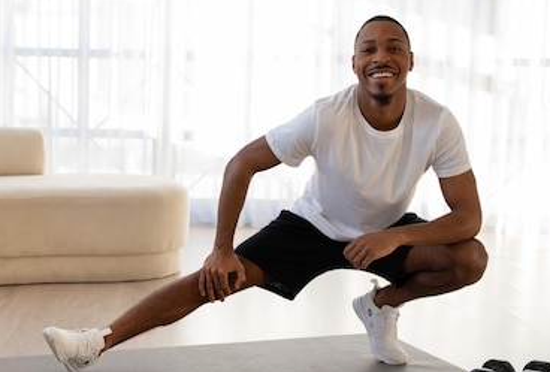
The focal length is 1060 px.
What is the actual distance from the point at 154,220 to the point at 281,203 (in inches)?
80.6

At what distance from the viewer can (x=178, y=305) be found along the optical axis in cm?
299

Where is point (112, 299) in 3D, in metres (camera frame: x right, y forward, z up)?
(-0.63, 4.12, -0.44)

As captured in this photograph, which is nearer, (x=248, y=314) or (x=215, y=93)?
(x=248, y=314)

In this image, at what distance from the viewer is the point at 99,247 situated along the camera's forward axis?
4.41 metres

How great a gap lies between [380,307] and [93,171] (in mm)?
3469

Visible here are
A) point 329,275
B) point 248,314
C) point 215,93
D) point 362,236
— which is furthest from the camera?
point 215,93

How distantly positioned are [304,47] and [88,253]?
2.46 m

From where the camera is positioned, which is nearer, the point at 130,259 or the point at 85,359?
the point at 85,359

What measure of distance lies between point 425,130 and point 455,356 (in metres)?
0.81

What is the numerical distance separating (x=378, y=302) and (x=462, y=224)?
0.39 metres

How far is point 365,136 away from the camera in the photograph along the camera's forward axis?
301cm

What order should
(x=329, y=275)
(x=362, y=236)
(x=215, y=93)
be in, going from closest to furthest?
(x=362, y=236) < (x=329, y=275) < (x=215, y=93)

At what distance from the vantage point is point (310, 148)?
3.02 m

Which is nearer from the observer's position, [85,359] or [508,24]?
[85,359]

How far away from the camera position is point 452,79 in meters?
6.48

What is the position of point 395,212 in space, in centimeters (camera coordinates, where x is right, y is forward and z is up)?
(34, 305, -8)

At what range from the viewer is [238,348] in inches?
134

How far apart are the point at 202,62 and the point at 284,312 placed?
2.67 m

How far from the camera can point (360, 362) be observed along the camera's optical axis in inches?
127

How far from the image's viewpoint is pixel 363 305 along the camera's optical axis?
3.23 meters

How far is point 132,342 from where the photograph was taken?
344cm

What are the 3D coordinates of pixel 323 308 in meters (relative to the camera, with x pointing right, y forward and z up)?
(0.19, 4.09, -0.47)
